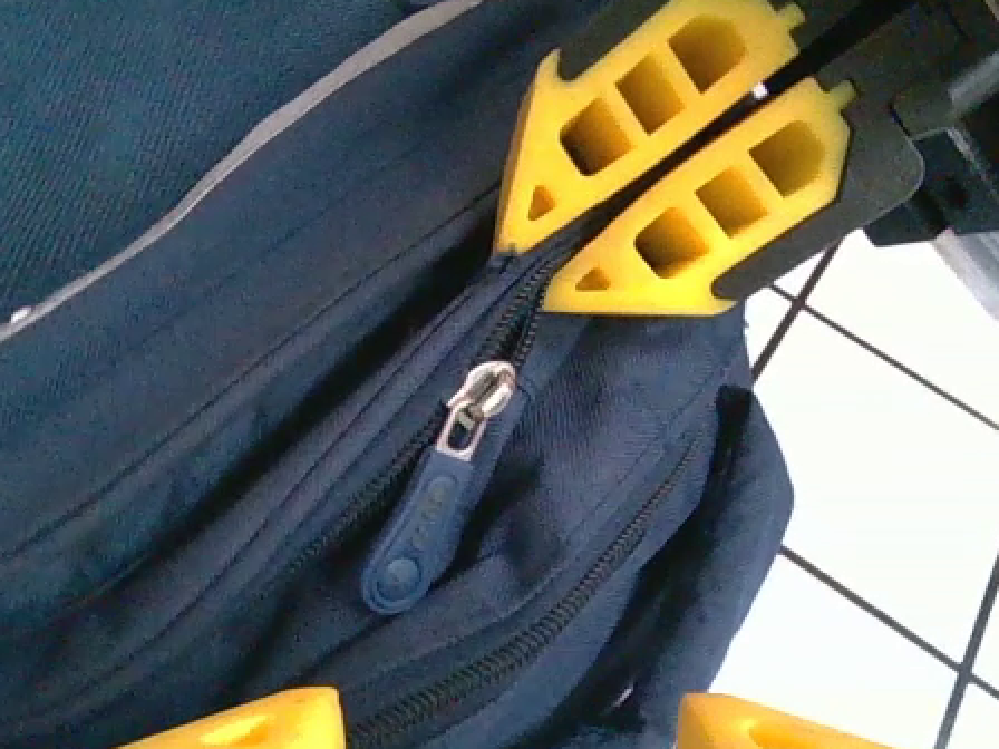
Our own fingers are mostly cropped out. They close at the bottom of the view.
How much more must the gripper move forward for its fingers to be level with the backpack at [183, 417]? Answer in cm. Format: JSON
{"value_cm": 7.4}

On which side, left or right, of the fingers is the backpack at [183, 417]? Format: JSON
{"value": "left"}

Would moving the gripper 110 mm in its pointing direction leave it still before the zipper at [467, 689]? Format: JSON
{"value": false}

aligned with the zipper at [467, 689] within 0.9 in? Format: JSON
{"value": false}

